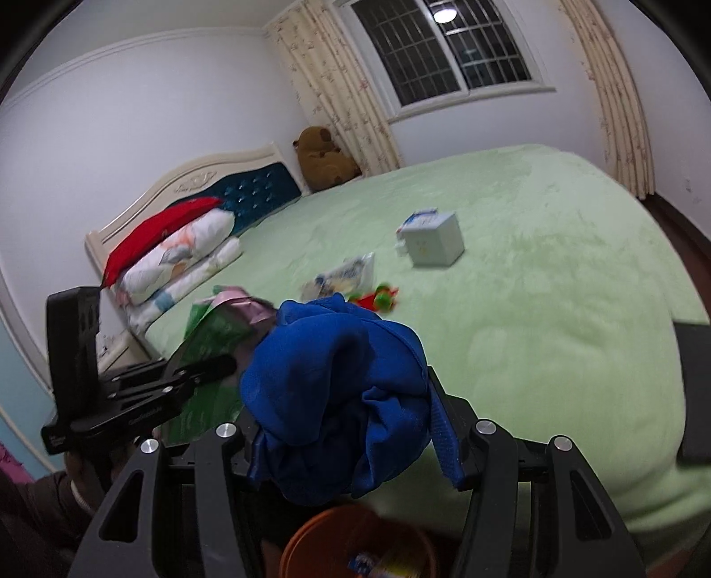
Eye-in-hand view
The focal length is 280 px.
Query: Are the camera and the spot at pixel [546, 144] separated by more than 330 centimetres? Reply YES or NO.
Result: NO
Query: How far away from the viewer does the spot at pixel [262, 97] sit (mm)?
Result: 1878 millimetres
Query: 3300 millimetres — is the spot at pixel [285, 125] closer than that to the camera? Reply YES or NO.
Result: YES
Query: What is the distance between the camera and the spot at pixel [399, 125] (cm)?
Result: 198.3 centimetres
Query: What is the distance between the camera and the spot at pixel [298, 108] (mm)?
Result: 2161 millimetres
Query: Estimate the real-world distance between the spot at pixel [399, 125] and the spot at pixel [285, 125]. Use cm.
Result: 98.7 centimetres
